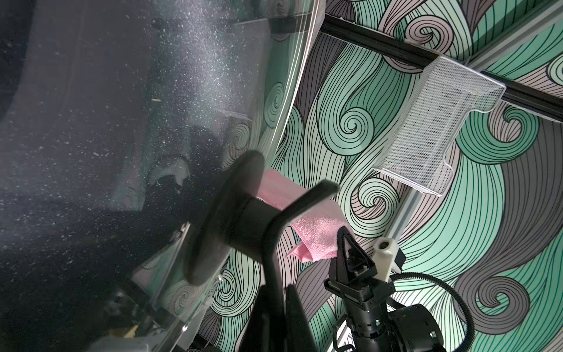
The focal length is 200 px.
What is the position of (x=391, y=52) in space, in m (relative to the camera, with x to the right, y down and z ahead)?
(0.303, -0.318, 0.524)

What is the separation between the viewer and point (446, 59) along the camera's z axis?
1.409ft

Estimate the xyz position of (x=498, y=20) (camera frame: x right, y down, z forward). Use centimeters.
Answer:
(41.8, -28.3, 37.4)

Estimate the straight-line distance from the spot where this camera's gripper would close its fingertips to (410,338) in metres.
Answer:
0.33

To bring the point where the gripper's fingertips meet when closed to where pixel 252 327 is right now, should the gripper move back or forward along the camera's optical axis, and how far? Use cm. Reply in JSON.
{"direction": "back", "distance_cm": 2.7}

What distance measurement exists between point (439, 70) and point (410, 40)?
11.8 centimetres

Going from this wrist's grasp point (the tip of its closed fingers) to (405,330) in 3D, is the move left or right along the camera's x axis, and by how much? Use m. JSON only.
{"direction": "right", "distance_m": 0.198}

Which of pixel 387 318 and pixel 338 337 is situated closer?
pixel 387 318

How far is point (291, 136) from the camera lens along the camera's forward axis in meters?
0.60

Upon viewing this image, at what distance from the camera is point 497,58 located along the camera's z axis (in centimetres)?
40.9

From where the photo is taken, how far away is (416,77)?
0.53m

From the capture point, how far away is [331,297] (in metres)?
0.58

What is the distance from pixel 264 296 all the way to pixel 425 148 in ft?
1.80

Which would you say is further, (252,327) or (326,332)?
(326,332)

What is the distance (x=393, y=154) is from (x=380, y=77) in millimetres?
216

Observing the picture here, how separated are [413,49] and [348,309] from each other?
59.0 centimetres

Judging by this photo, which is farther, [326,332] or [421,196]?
[326,332]

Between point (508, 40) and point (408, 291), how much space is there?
1.880 feet

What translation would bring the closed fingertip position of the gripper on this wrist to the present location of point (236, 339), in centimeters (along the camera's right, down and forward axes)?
(-13.1, 42.9, 53.7)

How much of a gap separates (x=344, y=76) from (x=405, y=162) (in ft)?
0.91

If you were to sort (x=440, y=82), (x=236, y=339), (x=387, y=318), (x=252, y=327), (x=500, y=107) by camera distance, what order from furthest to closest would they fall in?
(x=236, y=339)
(x=500, y=107)
(x=440, y=82)
(x=387, y=318)
(x=252, y=327)

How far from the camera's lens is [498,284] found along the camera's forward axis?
1.672ft

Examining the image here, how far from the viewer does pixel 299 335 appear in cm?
6.4

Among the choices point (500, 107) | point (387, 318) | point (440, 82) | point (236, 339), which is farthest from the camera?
point (236, 339)

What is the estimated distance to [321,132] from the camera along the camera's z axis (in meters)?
0.58

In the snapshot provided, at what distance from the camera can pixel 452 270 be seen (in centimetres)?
53.0

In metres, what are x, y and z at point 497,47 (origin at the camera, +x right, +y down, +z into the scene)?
(0.439, -0.247, 0.393)
